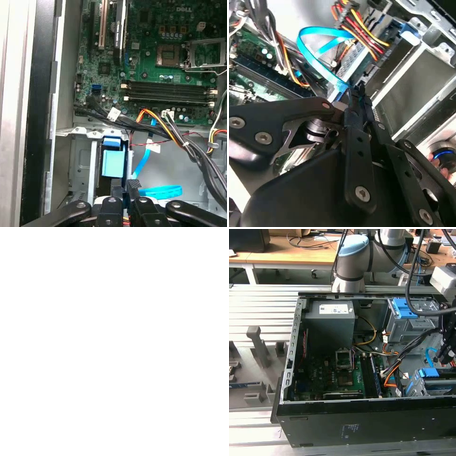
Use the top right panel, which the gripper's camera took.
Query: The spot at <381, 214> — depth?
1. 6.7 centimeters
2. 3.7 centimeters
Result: 1
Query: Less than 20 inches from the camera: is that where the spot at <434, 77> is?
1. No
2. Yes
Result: 2
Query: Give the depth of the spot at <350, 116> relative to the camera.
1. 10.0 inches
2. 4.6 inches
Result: 2
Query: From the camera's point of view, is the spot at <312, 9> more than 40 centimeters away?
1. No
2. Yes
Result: 1
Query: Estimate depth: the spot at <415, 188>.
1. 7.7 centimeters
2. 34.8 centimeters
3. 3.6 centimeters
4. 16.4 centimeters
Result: 1
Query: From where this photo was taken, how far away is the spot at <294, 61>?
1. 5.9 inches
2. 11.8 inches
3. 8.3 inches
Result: 2
